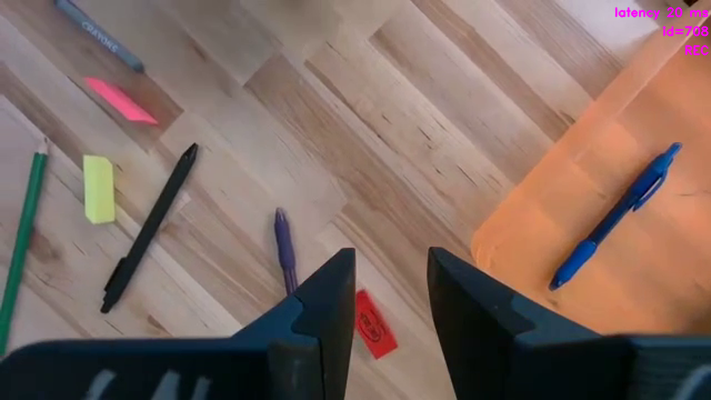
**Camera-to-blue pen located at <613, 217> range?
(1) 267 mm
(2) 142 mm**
(1)

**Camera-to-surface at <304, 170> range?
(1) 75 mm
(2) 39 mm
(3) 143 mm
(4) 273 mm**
(4)

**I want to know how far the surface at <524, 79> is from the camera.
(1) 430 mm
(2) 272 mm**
(2)

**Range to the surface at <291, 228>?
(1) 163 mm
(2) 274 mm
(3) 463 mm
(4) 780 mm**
(2)

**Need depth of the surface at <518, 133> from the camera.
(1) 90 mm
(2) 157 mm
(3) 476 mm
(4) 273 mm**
(4)

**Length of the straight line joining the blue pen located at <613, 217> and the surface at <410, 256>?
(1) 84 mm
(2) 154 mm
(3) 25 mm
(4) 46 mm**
(2)

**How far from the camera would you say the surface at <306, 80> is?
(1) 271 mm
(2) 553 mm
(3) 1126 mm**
(1)

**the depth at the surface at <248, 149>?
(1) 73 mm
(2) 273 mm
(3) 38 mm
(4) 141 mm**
(2)

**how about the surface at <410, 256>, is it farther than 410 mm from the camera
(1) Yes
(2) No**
(2)

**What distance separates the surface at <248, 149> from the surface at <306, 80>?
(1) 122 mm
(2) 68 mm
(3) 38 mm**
(2)

